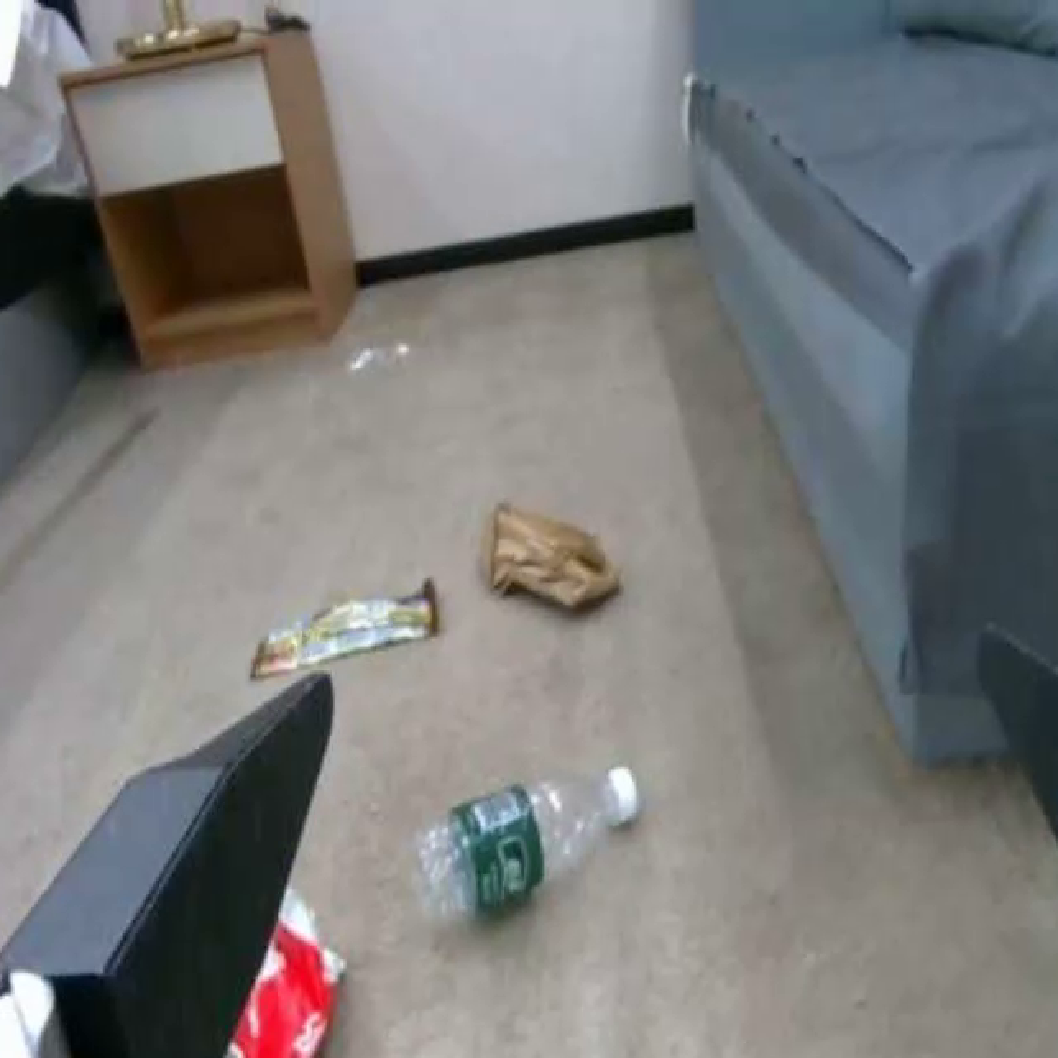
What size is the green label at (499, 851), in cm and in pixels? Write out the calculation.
Physical span ≈ 5.1 cm
Edges: (469, 859), (539, 841)
Span in pixels = √((539 − 469)² + (859 − 841)²) = 72 px
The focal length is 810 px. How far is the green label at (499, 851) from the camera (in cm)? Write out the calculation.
Distance = focal length × physical span ÷ span in pixels = 810 × 5.1 ÷ 72 = 57.4 cm
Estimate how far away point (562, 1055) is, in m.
0.523
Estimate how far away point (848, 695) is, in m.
0.729
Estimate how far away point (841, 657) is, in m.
0.767
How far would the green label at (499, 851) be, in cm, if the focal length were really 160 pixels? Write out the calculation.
Distance = focal length × physical span ÷ span in pixels = 160 × 5.1 ÷ 72 = 11.3 cm
